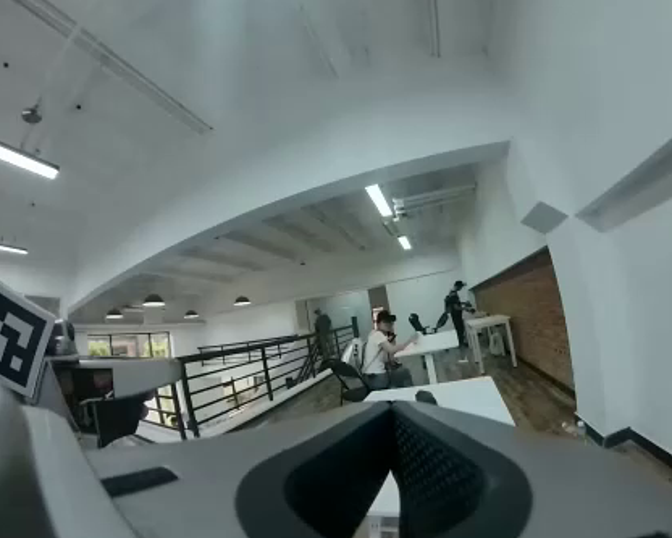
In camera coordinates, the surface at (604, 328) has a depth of 0.77 metres.
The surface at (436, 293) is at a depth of 4.29 metres.
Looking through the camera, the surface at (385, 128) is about 1.52 metres away.
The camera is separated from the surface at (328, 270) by 4.90 metres.
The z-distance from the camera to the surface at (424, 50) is 1.46 metres.
